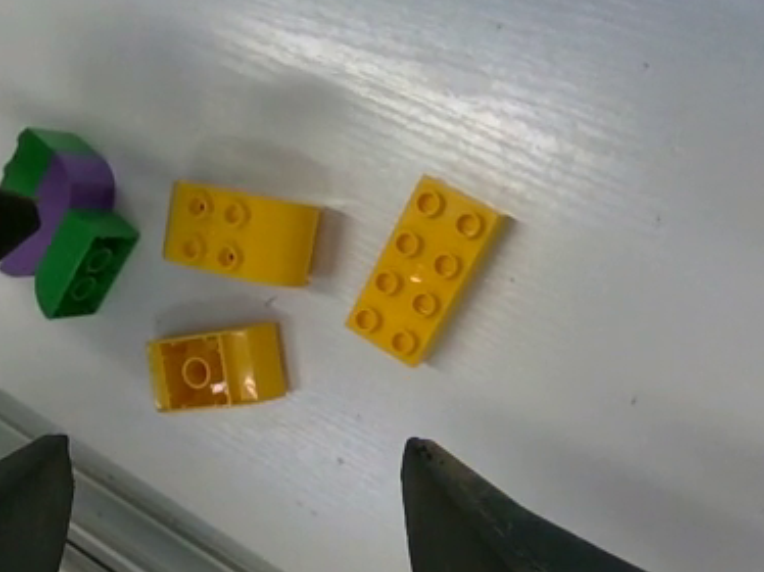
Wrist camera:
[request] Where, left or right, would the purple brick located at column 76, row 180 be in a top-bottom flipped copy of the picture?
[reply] left
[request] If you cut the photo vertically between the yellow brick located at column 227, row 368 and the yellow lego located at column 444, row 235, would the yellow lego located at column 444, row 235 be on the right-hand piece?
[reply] yes
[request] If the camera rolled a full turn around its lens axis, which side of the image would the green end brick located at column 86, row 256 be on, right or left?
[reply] left
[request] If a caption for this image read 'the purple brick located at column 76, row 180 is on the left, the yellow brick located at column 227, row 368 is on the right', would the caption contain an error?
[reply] no
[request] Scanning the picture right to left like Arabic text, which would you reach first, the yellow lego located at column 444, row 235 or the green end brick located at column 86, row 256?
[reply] the yellow lego
